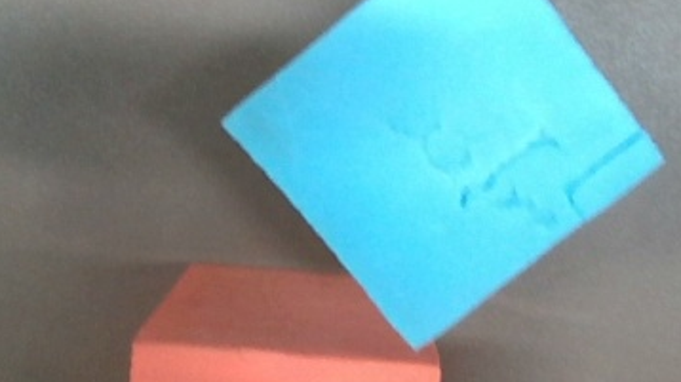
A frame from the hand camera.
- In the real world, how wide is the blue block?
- 0.059 m
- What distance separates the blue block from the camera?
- 0.137 m
